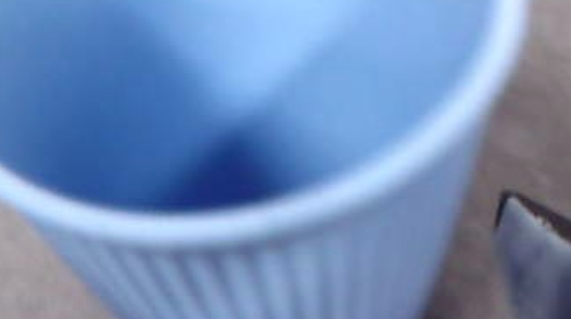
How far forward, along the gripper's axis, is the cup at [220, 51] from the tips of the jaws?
3.0 centimeters
